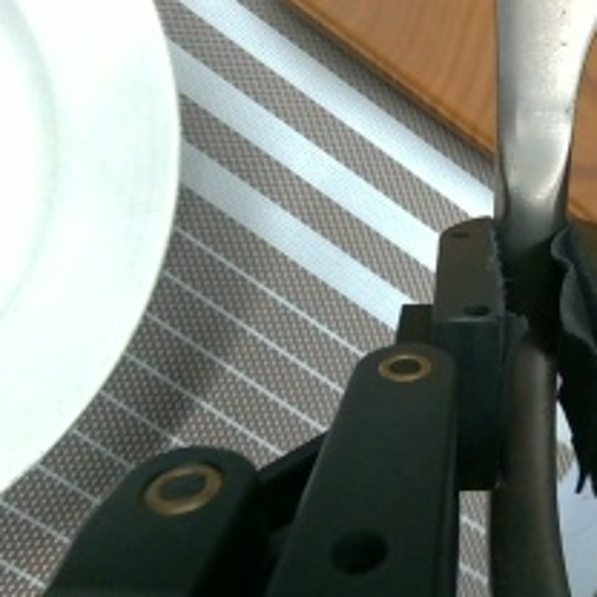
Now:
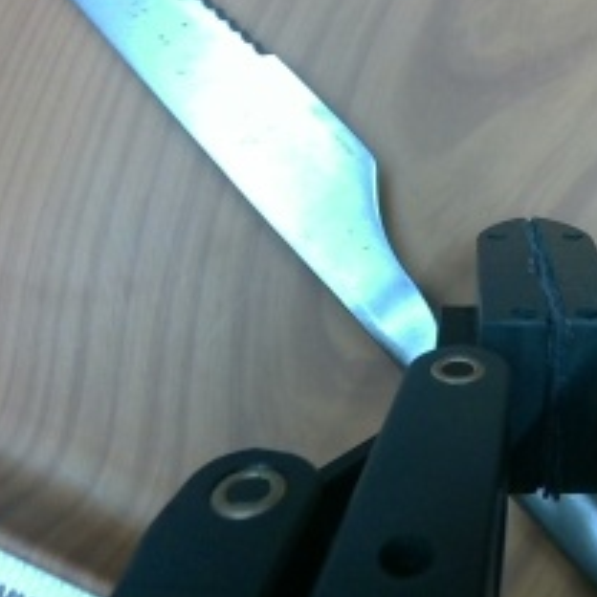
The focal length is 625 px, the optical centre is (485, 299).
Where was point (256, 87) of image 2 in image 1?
out of view
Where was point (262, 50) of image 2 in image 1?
out of view
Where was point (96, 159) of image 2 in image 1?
out of view
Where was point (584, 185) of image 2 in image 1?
out of view
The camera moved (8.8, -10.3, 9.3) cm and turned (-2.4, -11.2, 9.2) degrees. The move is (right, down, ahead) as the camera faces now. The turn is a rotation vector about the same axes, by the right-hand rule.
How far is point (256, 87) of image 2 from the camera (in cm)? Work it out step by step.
Match in image 1: out of view, so can't triangulate
Depth by eye ≈ 11.2 cm
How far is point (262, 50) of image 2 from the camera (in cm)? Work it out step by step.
Match in image 1: out of view, so can't triangulate
Depth by eye ≈ 11.3 cm
